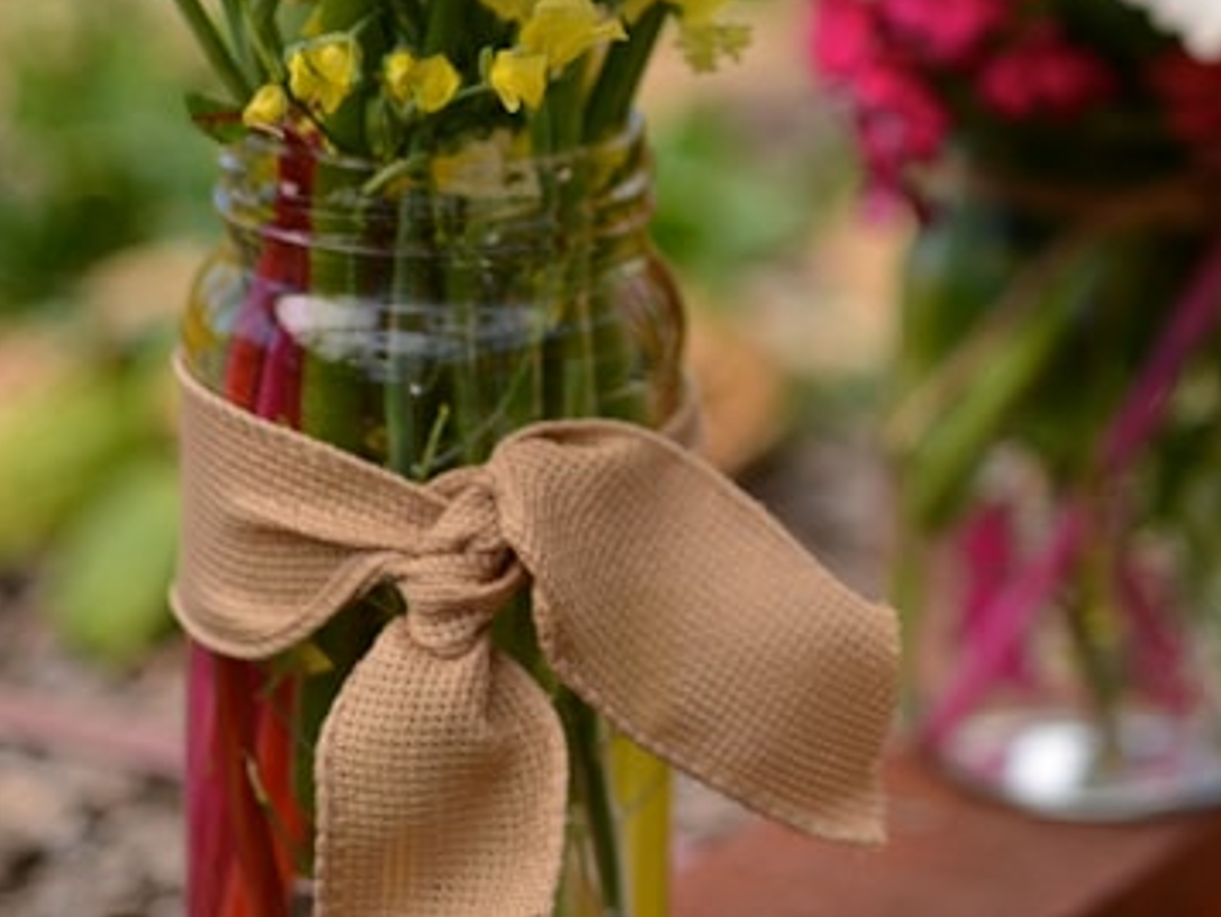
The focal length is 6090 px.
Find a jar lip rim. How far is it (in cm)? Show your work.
Position in the image: (453, 179)
Opposite edges: (217, 172), (651, 186)
Size in the image = sqrt((651 - 217)**2 + (186 - 172)**2) = 434 px
Real size ~ 5.3 cm
Distance = focal length * real size / size in the image = 6090 * 5.3 / 434 = 74.4 cm
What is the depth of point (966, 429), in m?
0.893
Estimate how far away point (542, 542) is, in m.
0.737
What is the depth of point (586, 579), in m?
0.743
